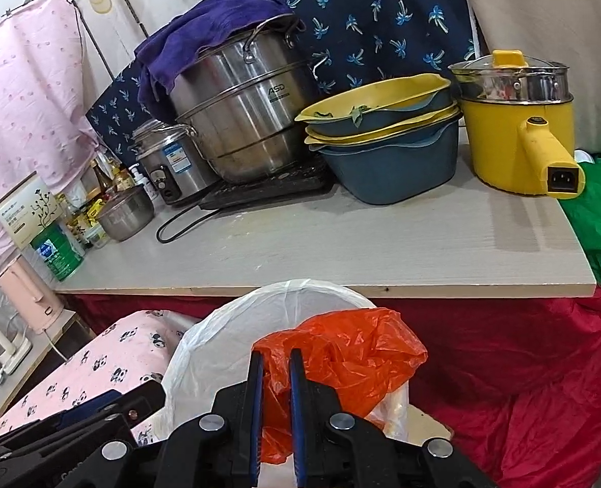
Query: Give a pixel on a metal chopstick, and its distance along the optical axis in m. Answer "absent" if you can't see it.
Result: absent
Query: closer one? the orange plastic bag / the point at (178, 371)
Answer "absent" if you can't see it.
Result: the orange plastic bag
